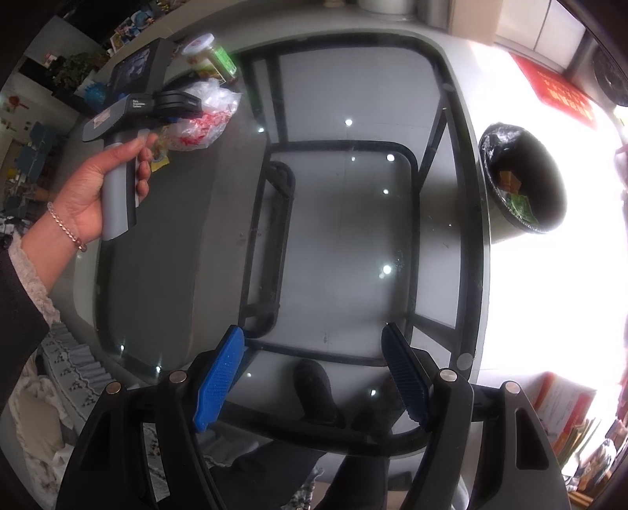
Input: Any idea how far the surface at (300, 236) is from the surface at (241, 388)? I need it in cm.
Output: Approximately 53.8 cm.
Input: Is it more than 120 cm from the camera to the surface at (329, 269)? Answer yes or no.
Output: No.
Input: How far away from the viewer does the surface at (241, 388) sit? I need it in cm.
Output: Approximately 71.4 cm.
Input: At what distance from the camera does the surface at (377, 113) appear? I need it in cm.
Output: Approximately 71.7 cm.
